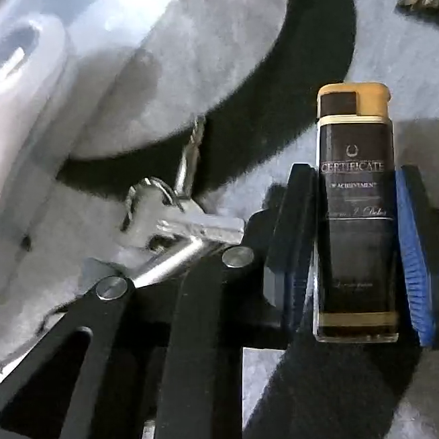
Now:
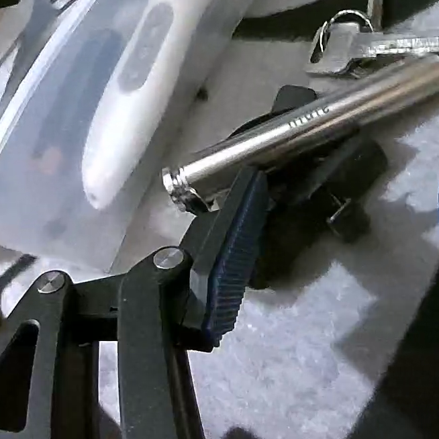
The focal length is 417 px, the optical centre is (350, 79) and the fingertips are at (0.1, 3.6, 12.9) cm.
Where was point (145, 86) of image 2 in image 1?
out of view
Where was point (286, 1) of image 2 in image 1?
[106, 145]
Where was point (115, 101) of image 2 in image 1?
out of view
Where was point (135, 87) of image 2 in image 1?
out of view
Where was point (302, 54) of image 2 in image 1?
[114, 217]
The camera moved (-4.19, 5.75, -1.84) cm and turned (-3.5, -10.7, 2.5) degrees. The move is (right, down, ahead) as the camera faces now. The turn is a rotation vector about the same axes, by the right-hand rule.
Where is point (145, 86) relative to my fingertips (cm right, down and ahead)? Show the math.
In image 1: out of view, so can't triangulate
Depth: about 15.0 cm
Right of the camera: about -8.1 cm
Down from the camera: about 0.3 cm
From the fingertips = (right, down, depth) - fingertips = (-8.1, 0.3, 15.0) - (0.1, 3.6, 12.9) = (-8.2, -3.3, 2.1) cm
Between the fingers? no
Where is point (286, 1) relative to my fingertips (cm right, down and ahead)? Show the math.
In image 1: (106, 145)
Lens distortion: too large to triangulate
Depth: about 19.0 cm
Right of the camera = (x - centre x) * depth / focal length = (286 - 350) * 19.0 / 417 = -2.9 cm
Down from the camera = (y - centre y) * depth / focal length = (1 - 79) * 19.0 / 417 = -3.6 cm
From the fingertips = (right, down, depth) - fingertips = (-2.9, -3.6, 19.0) - (0.1, 3.6, 12.9) = (-3.0, -7.2, 6.1) cm
Between the fingers? no
